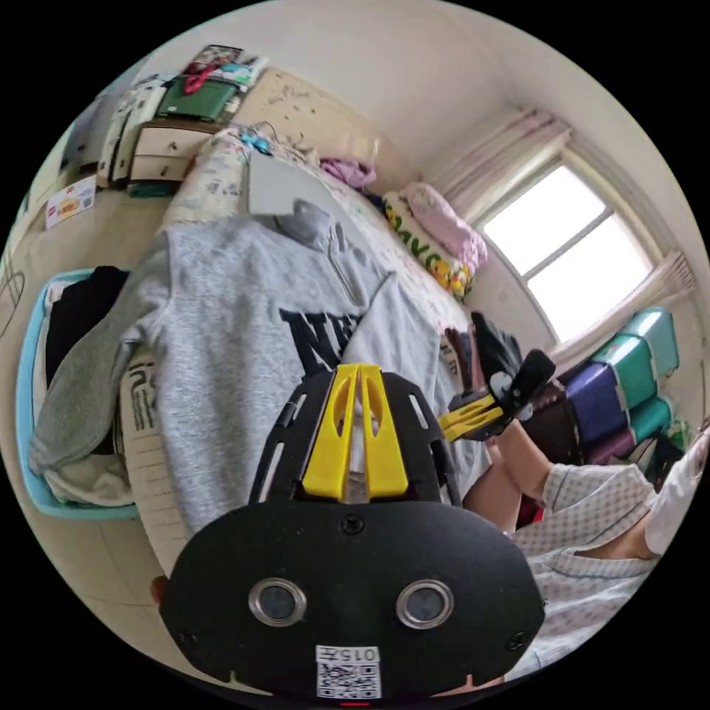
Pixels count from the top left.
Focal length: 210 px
[request] Tell me the distance from the viewpoint to the spot at (455, 195).
[reply] 1.74 m or so.
[request] Less than 0.53 m between the lens and the spot at (253, 387)?
[reply] Yes
[request] How far off is the spot at (484, 350) from whoever took this picture?
[reply] The spot at (484, 350) sits about 0.63 m away.
[request] The spot at (449, 337) is how far from the camera?
[reply] About 0.72 m.
[request] Tell me the distance from the camera to the spot at (378, 175).
[reply] About 1.78 m.
[request] Has the spot at (487, 240) got more than 0.8 m of space between it and the camera?
[reply] Yes
[request] Quick sanity check: the spot at (528, 266) more than 3 m out from the camera?
[reply] No
